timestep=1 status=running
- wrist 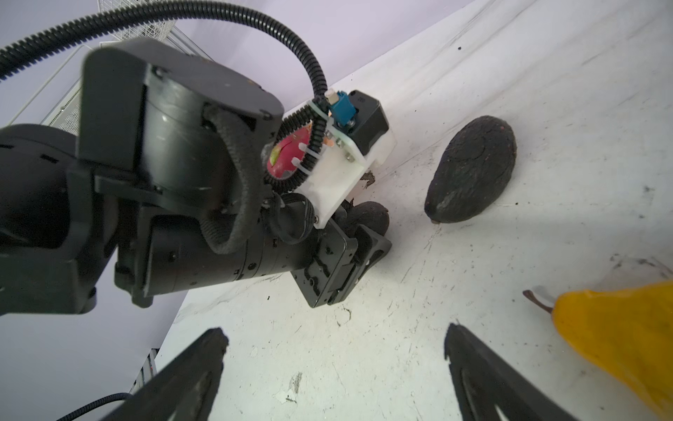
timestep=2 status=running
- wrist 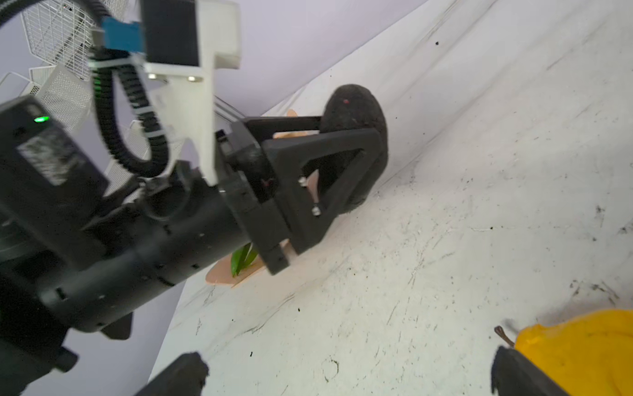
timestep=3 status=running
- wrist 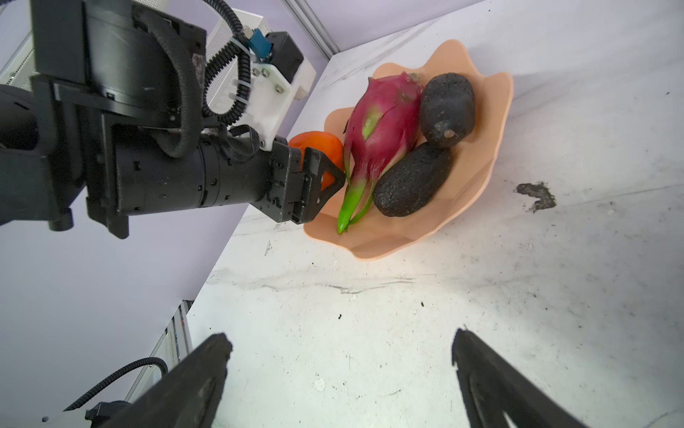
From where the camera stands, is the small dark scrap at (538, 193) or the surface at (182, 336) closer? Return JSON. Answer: {"value": "small dark scrap at (538, 193)"}
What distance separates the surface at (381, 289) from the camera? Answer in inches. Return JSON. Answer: {"value_in": 10.5}
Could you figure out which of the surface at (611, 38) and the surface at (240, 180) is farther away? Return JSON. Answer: {"value": "surface at (611, 38)"}
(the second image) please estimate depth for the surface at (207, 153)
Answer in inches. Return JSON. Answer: {"value_in": 6.5}
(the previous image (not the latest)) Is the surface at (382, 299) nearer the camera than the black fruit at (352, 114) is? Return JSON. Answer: {"value": false}
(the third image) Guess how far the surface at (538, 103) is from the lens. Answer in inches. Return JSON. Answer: {"value_in": 9.6}
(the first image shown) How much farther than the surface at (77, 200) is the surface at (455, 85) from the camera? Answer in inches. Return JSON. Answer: {"value_in": 7.8}
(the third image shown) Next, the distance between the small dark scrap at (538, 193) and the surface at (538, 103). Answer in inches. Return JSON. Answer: {"value_in": 3.9}
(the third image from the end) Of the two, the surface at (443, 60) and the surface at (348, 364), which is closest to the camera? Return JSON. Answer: {"value": "surface at (348, 364)"}
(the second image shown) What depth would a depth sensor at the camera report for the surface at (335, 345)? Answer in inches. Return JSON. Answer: {"value_in": 12.0}
